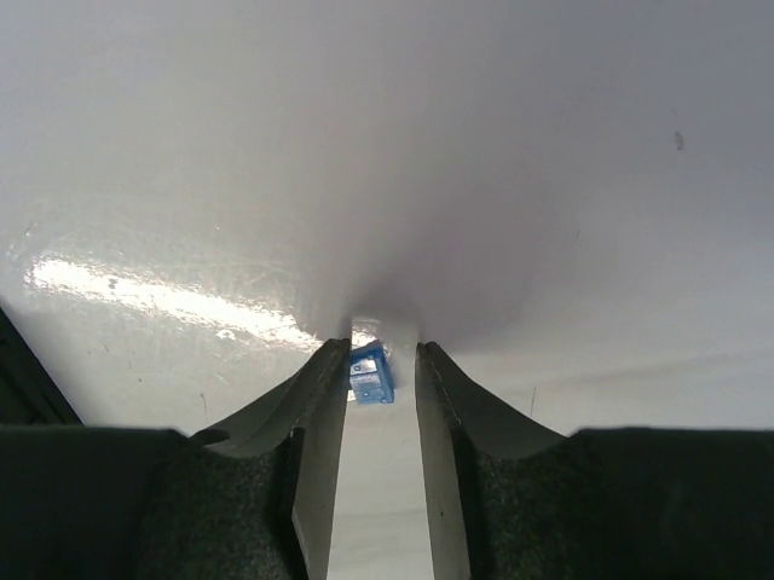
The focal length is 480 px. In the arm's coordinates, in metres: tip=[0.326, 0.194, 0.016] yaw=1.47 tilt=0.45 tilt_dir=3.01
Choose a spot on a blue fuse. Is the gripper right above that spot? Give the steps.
Blue fuse: at (371, 386)
Going straight down, the gripper lands at: (372, 349)
Error right in the picture: about -0.001 m
Error up in the picture: about -0.014 m
Picture right, in the arm's axes = (cos(yaw), sin(yaw)) = (cos(1.47), sin(1.47)) = (0.101, 0.995)
Picture up, in the arm's axes = (-sin(yaw), cos(yaw)) = (-0.995, 0.101)
Move = error right * picture right + error up * picture up = -0.001 * (0.101, 0.995) + (-0.014) * (-0.995, 0.101) = (0.014, -0.002) m
Target = tip + move = (0.326, 0.194) + (0.014, -0.002) = (0.340, 0.192) m
Distance to move = sqrt(0.014^2 + (-0.002)^2) = 0.014 m
Lined up (within 0.02 m)? 0.014 < 0.02, so yes
